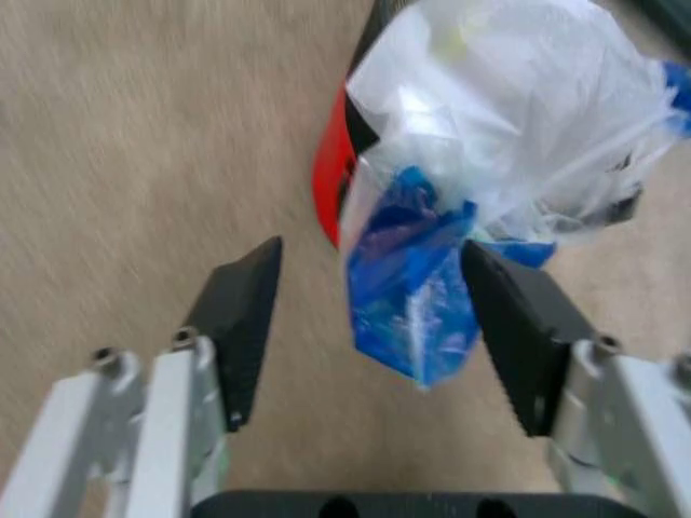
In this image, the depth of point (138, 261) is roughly 398 mm.
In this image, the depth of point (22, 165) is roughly 369 mm.
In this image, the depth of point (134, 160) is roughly 415 mm.
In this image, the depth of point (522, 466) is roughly 555 mm.
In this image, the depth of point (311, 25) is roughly 534 mm.
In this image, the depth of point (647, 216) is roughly 791 mm.
